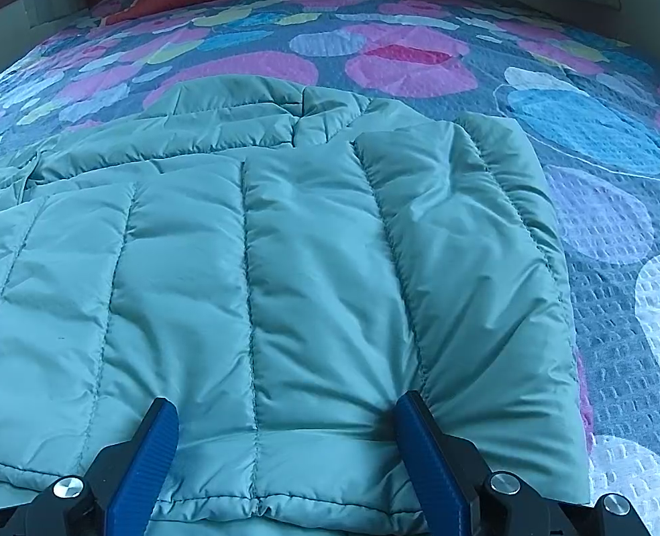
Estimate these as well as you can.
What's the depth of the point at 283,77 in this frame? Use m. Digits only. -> 0.326
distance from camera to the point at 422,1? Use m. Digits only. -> 0.673
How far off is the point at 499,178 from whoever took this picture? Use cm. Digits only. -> 15.2
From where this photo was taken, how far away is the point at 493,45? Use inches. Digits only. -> 16.2
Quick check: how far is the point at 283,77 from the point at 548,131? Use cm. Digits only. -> 21.7
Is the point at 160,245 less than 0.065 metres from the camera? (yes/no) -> No
